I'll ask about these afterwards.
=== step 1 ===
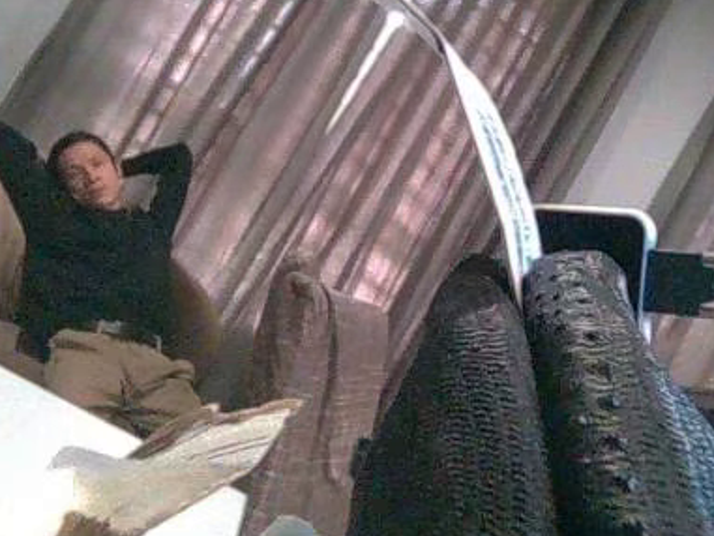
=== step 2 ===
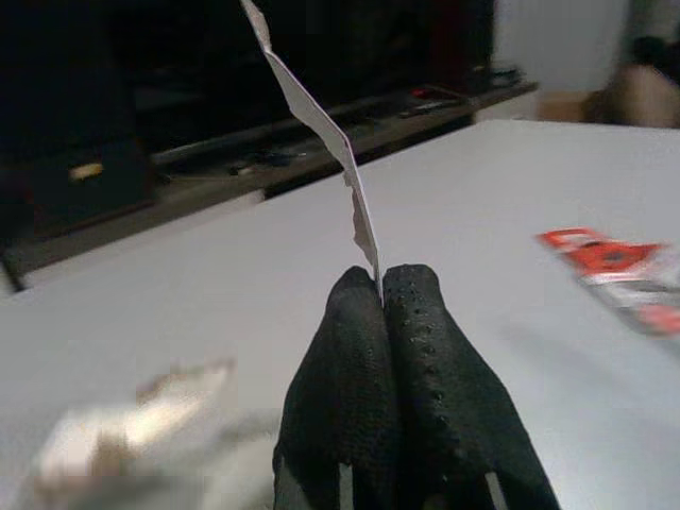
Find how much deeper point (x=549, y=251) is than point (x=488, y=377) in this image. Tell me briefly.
Roughly 31.7cm farther from the camera.
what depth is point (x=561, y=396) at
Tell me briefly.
23.9cm.
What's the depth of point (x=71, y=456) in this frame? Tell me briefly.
About 23.9cm.
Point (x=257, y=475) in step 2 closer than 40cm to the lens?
Yes
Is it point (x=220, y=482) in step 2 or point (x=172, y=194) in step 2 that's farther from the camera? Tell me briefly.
Farther: point (x=172, y=194) in step 2
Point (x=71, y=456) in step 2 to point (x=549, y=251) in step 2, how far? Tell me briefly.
~37.9cm
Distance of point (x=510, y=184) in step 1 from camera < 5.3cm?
No
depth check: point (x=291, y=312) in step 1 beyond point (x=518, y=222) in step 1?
Yes
